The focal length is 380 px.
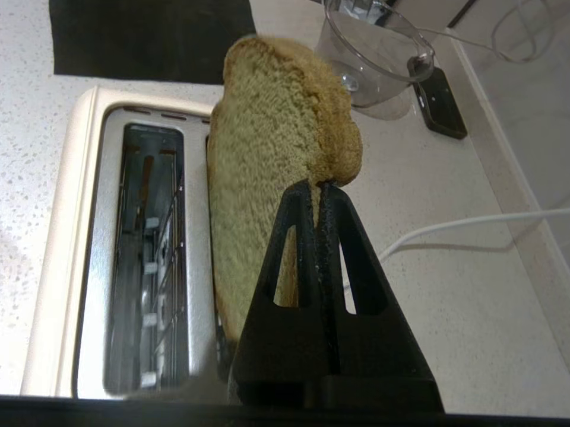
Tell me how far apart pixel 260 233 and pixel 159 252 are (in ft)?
0.400

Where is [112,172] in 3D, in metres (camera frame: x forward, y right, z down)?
(0.184, -0.084, -0.020)

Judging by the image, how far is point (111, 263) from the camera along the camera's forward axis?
0.538 ft

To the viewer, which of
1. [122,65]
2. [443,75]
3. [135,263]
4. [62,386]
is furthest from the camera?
[443,75]

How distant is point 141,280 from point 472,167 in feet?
1.875

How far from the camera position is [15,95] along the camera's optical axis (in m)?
0.360

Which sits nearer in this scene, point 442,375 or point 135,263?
point 135,263

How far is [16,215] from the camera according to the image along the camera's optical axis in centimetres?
31.2

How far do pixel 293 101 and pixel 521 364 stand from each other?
1.593ft

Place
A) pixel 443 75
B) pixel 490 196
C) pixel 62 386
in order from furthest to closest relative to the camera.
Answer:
pixel 443 75 > pixel 490 196 > pixel 62 386

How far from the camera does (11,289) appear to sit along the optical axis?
0.933 feet

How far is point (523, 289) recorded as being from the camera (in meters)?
0.531

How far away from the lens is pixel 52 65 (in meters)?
0.386

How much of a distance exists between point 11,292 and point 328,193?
0.286 meters

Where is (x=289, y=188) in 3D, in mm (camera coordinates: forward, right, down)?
(112, 1, -7)

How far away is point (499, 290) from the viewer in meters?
0.509

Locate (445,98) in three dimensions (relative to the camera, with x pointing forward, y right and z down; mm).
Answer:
(684, 281, -204)

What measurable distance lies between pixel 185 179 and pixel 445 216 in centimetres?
43.5

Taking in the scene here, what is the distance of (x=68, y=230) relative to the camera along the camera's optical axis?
0.518 ft

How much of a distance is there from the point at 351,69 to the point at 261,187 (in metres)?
0.418

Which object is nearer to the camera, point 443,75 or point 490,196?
point 490,196

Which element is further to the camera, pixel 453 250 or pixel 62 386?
pixel 453 250

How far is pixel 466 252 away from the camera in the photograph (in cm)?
52.1
